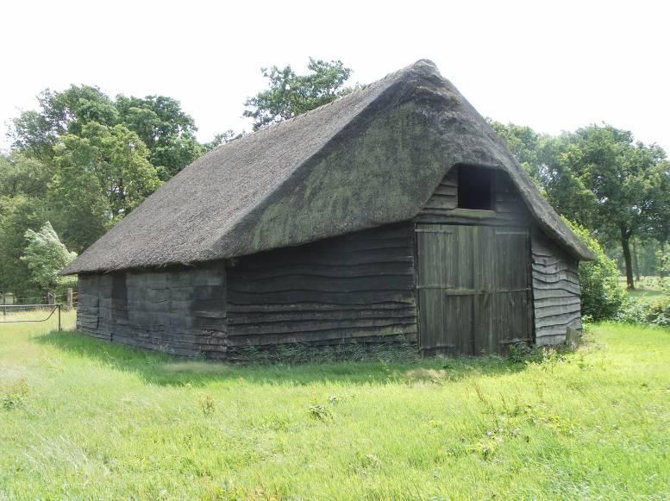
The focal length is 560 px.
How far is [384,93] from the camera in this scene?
36.7ft

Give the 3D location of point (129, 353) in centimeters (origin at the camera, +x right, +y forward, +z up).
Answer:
(-438, 1196, -221)

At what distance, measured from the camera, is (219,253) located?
892 centimetres

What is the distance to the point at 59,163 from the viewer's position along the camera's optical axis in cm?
3234

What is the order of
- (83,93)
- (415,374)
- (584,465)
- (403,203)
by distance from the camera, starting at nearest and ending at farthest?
1. (584,465)
2. (415,374)
3. (403,203)
4. (83,93)

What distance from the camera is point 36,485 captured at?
4.20 m

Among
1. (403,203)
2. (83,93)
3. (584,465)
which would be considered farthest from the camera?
(83,93)

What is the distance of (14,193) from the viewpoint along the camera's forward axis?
4059 cm

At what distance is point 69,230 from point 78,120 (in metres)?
7.33

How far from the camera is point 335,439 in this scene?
4891 millimetres

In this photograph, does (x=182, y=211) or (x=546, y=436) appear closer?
(x=546, y=436)

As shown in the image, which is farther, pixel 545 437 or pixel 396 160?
pixel 396 160

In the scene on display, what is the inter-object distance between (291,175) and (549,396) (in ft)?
18.4

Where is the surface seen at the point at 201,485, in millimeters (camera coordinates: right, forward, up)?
(-976, 4094, -1719)

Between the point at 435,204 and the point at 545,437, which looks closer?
the point at 545,437

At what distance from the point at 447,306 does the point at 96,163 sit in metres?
27.7

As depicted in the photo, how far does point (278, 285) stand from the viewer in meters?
9.88

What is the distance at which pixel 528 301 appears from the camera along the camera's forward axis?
1175 cm

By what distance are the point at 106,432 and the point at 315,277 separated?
515 cm

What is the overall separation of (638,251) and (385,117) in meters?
65.8

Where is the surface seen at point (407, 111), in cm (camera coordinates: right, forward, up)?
(141, 1094, 271)

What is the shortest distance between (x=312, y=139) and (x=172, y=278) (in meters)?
4.18

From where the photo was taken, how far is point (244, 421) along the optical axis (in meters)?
5.64
